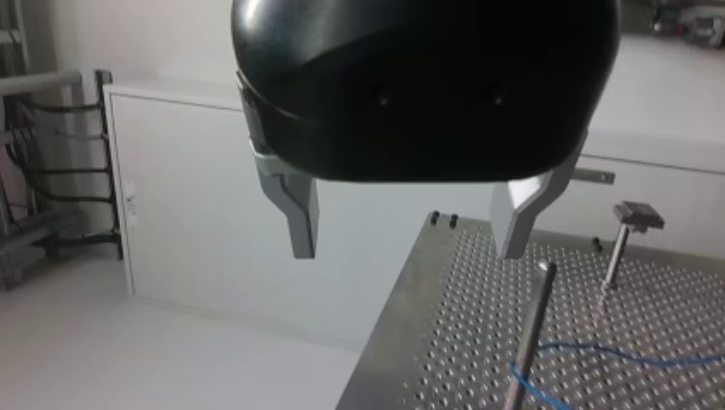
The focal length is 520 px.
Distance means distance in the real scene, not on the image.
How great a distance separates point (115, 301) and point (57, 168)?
0.53m

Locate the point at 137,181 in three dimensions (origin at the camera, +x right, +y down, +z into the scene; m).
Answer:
(-0.682, -0.117, 1.541)

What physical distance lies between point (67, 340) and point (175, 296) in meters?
0.32

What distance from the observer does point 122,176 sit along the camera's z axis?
60.95 inches

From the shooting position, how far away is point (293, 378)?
1442 mm

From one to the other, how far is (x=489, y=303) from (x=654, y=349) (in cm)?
16.8

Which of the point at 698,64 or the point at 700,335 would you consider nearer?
the point at 700,335

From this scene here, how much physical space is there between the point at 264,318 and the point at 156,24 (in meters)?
0.98

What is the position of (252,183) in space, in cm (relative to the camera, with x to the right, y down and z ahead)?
(-32.2, -10.5, 144.1)

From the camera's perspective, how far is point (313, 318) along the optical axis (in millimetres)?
1566

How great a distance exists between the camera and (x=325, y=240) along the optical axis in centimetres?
144.9

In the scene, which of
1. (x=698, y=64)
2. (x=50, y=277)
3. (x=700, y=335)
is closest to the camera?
(x=700, y=335)

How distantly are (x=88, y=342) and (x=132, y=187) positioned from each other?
0.47 m

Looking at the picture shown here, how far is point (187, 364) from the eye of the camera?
57.43 inches

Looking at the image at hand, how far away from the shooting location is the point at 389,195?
135.0cm

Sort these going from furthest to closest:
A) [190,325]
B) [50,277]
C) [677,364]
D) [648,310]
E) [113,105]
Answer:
[50,277], [190,325], [113,105], [648,310], [677,364]

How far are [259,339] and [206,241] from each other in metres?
0.34

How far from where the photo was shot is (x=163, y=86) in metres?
1.53

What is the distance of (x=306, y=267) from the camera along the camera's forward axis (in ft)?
4.92

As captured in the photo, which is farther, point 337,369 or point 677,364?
point 337,369

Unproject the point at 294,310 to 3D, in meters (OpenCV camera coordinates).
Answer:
(-0.222, 0.269, 1.572)

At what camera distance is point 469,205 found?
130.0 centimetres

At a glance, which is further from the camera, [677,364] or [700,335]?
[700,335]
